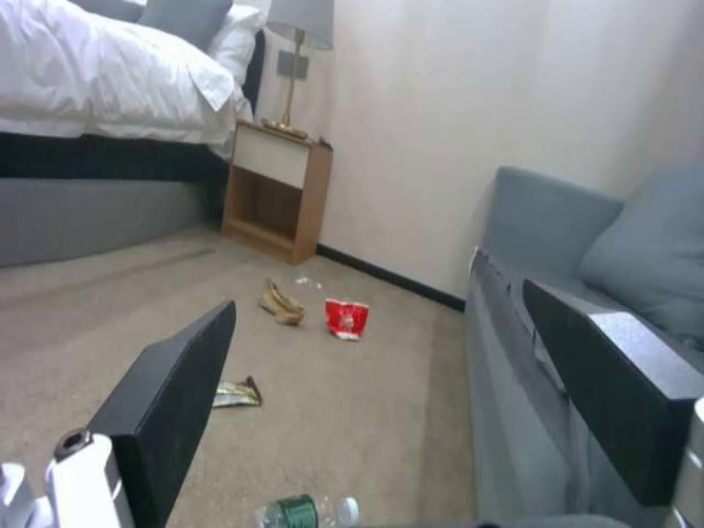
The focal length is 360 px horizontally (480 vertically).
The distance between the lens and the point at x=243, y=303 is 119.5 cm.
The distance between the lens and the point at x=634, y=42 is 152.9 cm.
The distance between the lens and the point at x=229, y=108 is 152.0 cm.
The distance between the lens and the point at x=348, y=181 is 192.3 cm.
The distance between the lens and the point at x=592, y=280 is 132.1 cm.
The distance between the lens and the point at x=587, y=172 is 163.1 cm.
